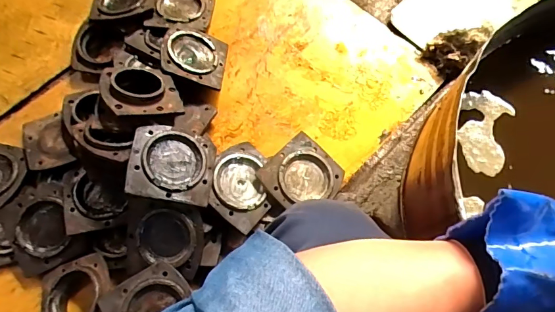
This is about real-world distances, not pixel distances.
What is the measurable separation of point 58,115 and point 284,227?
0.943 metres

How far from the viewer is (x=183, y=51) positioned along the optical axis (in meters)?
0.987

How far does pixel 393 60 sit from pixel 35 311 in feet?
3.504

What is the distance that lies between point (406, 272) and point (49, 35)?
1257mm

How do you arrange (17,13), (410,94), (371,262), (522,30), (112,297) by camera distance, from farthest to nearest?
(17,13)
(410,94)
(112,297)
(522,30)
(371,262)

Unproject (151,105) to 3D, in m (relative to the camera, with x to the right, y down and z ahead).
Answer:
(-0.264, -0.106, 0.839)

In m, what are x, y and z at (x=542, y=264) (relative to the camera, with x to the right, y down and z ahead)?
(0.171, 0.070, 0.258)

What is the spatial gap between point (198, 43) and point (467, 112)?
0.685m

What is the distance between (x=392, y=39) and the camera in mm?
1027

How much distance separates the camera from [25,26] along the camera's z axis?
1184 millimetres

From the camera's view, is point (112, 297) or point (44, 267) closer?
point (112, 297)

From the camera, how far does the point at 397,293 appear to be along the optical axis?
257 mm

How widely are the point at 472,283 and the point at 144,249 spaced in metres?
0.719

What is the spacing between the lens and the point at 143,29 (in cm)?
106.6

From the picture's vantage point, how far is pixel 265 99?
99.5 cm

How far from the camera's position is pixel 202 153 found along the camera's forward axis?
0.840 meters

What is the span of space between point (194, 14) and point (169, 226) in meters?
0.593

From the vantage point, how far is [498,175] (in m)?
0.544

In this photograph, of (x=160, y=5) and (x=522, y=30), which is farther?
(x=160, y=5)

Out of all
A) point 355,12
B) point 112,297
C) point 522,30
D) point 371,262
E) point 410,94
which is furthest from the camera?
point 355,12

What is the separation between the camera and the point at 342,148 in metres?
0.920

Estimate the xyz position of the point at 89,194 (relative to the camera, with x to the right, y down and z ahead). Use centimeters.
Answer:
(-43.5, 9.0, 92.6)

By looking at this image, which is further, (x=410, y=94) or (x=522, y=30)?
(x=410, y=94)
